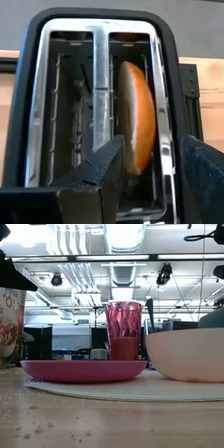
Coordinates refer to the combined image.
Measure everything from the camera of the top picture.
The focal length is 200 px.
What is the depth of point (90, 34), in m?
0.181
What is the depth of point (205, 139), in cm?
34.4
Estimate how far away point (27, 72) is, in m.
0.161
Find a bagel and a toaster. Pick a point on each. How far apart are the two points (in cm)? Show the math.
Bagel: pixel (139, 124), depth: about 15.8 cm
Toaster: pixel (96, 93), depth: about 16.8 cm
Difference across the image: about 4.4 cm
Depth difference = 16.8 - 15.8 = 1.0 cm
Total distance = sqrt(difference across the image^2 + depth difference^2) = sqrt(4.4^2 + 1.0^2) = 4.5 cm
